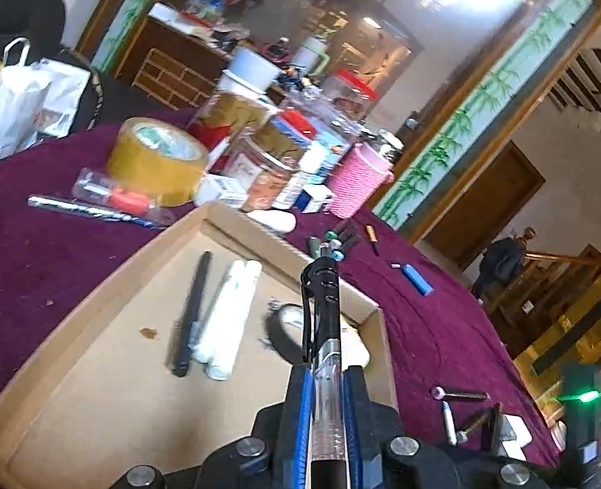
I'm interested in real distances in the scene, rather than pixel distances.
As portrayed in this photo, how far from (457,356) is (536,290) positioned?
3.604m

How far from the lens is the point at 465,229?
16.441 feet

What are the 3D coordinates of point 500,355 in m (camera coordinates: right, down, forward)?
(0.432, 0.234, 0.663)

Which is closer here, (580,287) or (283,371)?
(283,371)

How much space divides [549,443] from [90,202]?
0.770 metres

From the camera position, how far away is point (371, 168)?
629 millimetres

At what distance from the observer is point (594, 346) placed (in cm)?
161.9

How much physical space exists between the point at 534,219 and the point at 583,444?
220.34 inches

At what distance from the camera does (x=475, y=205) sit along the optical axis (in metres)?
4.845

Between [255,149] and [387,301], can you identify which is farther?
[387,301]

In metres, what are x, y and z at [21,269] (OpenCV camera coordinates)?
(-0.185, 0.010, 0.183)

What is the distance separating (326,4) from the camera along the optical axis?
1.245 m

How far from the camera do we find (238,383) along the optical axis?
22.6cm

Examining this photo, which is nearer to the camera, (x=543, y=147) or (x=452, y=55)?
(x=452, y=55)

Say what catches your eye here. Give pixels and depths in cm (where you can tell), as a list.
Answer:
- black pen (189, 319): 23.6 cm
- black tape ring (280, 331)
- cardboard tray (37, 449)
- black-and-clear pen (325, 402)
- blue lighter (418, 280): 65.5 cm

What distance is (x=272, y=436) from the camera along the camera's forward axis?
7.8 centimetres

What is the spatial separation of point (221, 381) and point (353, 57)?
144.0 centimetres

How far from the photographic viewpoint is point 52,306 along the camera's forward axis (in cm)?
18.3
